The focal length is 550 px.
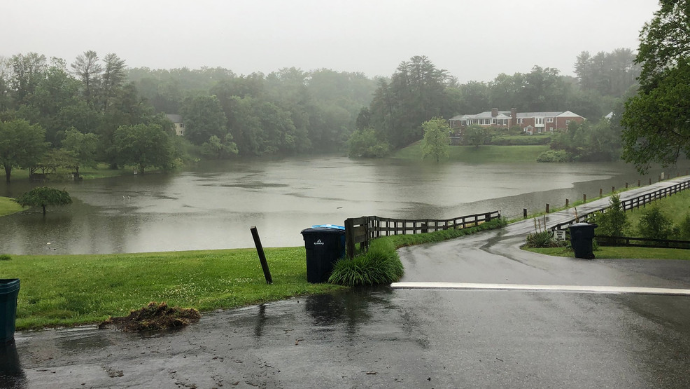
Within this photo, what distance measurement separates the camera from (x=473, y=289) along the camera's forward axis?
37.0ft

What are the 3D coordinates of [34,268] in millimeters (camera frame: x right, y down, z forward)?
(-8914, 2131, 15695)

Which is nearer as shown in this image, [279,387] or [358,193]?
[279,387]

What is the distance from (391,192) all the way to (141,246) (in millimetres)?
35389

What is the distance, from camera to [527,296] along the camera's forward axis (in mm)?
10594

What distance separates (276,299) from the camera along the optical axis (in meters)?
10.3

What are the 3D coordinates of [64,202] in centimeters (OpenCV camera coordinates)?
(-2347, 64, 4566)

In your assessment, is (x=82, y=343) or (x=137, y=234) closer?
(x=82, y=343)

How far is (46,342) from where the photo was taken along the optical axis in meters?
7.76

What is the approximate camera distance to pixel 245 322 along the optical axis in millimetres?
8719

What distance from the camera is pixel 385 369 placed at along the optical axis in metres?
6.57

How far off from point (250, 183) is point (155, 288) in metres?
63.5

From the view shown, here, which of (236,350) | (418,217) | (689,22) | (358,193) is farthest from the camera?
(358,193)

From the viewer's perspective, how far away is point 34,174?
79.2m

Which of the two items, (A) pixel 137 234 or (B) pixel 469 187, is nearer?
(A) pixel 137 234

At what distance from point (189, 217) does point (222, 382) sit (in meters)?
36.9

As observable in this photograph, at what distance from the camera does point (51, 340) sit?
784 centimetres

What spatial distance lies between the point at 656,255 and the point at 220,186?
57.5m

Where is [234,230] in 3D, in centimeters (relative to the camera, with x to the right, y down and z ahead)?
(-711, 235, 3525)

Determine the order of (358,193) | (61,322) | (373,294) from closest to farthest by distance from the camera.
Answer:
(61,322) → (373,294) → (358,193)

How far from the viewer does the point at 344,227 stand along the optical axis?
12219 mm

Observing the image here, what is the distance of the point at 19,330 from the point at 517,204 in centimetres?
4490

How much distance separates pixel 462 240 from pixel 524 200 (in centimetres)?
2883
